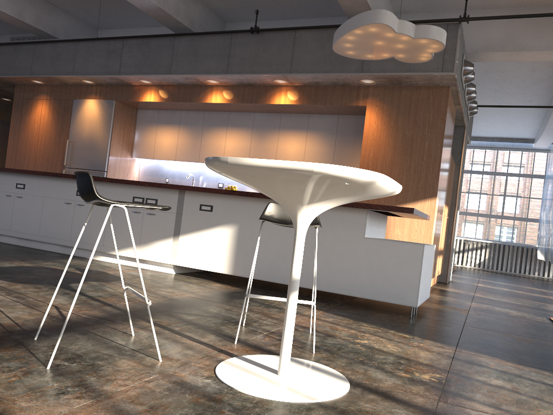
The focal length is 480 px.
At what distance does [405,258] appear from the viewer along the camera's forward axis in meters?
4.22

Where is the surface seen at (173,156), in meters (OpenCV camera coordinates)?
(-2.18, -1.09, 8.45)

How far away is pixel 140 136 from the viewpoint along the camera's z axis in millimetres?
8745

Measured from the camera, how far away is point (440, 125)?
20.4ft

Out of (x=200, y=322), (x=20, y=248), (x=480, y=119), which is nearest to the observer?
(x=200, y=322)

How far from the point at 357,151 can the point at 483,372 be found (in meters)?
4.87

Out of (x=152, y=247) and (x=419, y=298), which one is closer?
(x=419, y=298)

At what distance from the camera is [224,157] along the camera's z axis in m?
1.93

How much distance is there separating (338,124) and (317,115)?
38 centimetres

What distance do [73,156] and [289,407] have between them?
26.2ft

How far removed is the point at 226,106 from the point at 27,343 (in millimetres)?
5942

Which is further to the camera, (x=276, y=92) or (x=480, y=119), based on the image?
(x=480, y=119)

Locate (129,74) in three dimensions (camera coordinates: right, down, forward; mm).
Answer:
(-2663, -2281, 7597)

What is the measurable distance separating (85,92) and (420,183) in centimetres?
616

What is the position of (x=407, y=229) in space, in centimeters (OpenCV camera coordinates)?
(146, 16, 630)

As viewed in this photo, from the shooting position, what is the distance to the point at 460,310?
200 inches

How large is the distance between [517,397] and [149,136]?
25.4ft

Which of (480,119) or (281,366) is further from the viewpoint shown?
(480,119)

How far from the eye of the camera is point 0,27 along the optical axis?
986cm

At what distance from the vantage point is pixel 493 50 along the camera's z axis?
6.56 metres

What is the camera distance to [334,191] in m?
1.95

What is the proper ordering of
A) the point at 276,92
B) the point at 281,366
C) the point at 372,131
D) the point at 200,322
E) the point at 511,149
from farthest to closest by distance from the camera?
the point at 511,149 > the point at 276,92 > the point at 372,131 > the point at 200,322 > the point at 281,366

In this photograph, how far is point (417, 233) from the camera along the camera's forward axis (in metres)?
6.25
